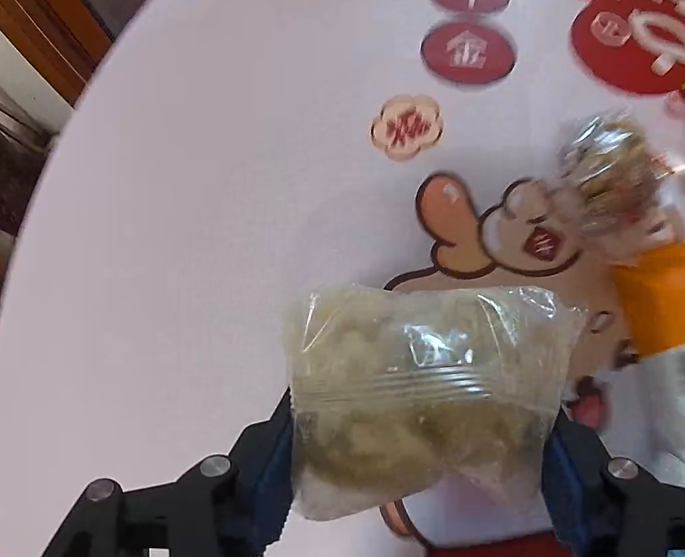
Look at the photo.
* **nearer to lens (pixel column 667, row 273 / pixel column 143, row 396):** pixel column 667, row 273
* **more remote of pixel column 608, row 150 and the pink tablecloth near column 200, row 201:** pink tablecloth near column 200, row 201
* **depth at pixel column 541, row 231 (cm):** 15
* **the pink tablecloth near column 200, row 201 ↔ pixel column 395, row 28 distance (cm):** 14
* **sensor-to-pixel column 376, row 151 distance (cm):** 18
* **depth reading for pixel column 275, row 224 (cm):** 18
